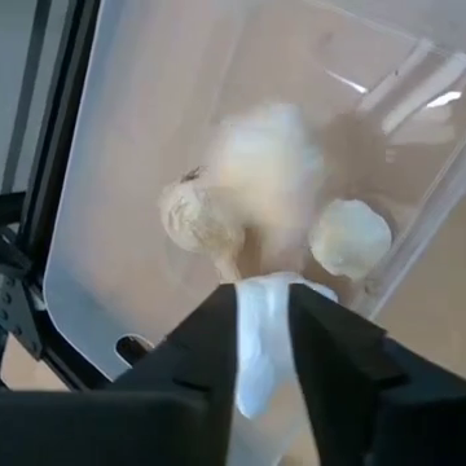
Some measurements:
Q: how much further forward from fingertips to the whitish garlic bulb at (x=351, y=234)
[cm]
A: 8.3 cm
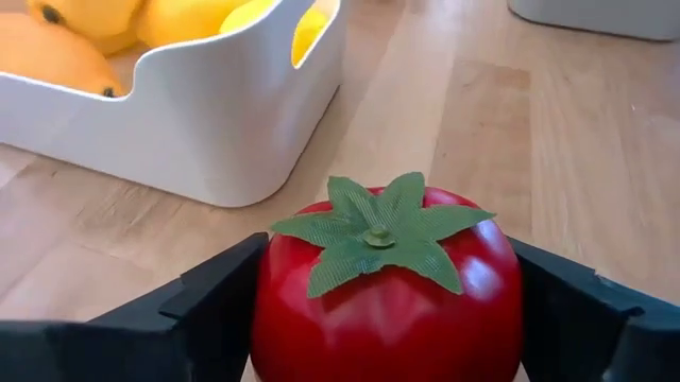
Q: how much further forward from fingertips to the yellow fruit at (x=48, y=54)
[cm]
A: 5.3 cm
